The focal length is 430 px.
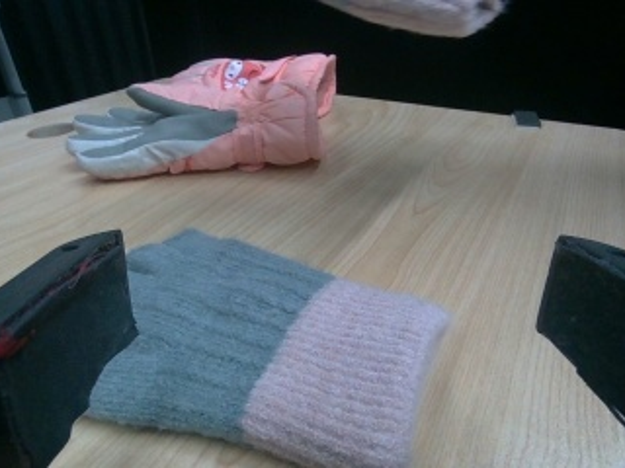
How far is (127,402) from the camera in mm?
149

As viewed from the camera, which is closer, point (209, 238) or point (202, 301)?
point (202, 301)

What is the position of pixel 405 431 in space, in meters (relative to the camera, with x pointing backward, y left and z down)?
(-0.131, -0.028, 0.061)

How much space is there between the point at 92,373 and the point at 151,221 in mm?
206

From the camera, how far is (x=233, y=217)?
10.66 inches

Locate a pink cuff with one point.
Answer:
(350,371)

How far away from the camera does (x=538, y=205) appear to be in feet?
0.92

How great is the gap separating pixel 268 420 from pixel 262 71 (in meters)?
0.39

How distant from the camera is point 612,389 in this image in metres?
0.08

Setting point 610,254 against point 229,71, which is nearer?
point 610,254

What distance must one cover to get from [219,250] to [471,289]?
12.9cm

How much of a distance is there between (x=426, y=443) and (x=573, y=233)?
0.561 ft

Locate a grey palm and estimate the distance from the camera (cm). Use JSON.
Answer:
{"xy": [221, 125], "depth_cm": 31.8}

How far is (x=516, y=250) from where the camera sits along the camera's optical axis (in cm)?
23.7

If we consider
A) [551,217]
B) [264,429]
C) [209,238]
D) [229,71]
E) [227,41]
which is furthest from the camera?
[227,41]

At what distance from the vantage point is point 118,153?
312 mm

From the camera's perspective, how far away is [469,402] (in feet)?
0.51

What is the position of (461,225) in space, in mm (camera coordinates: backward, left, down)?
(-260, -90, -5)

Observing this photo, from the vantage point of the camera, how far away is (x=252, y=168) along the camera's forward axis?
330 mm
